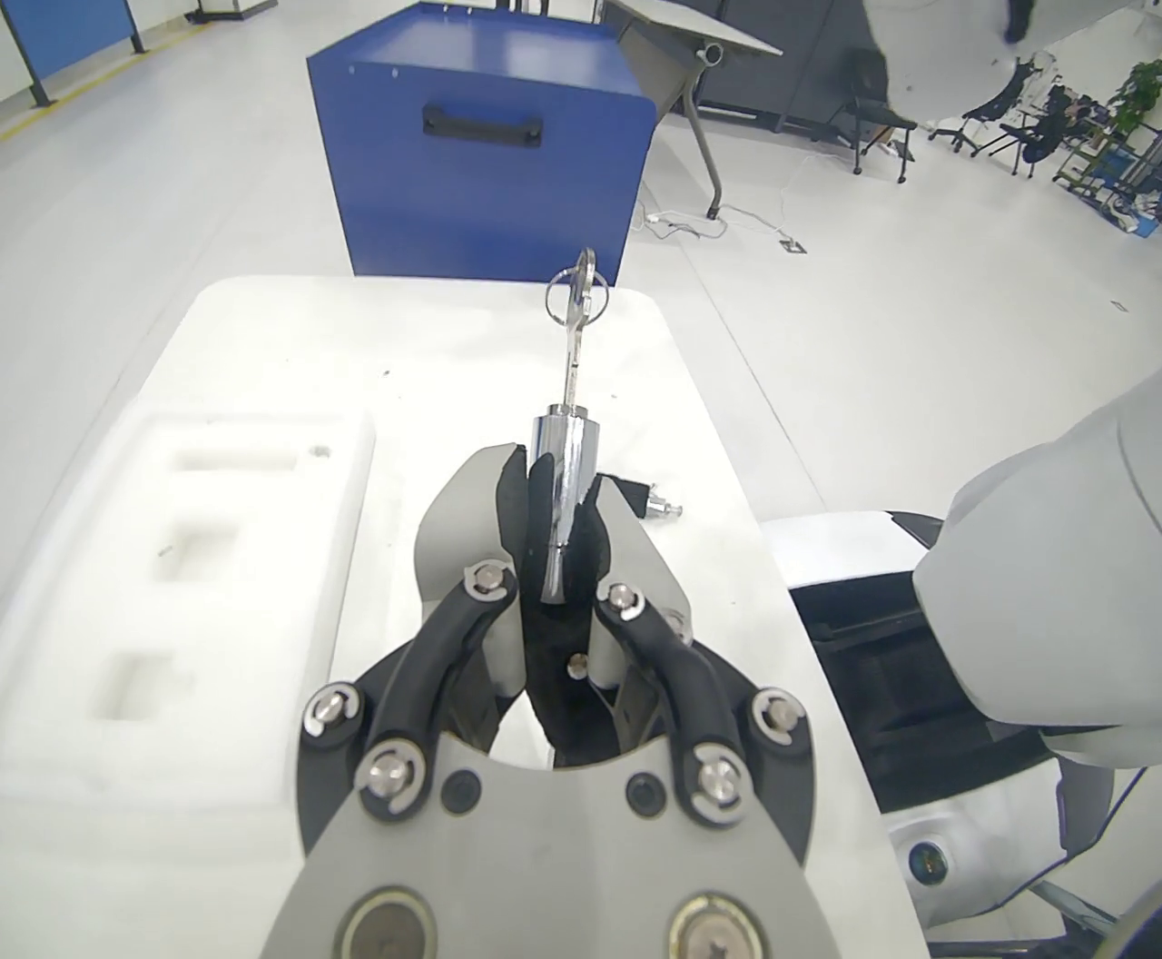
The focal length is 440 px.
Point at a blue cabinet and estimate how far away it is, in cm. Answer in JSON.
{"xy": [481, 154], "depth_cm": 52.6}
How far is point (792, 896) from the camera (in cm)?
4.7
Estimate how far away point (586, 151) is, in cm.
52.9
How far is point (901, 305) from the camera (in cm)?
206.7
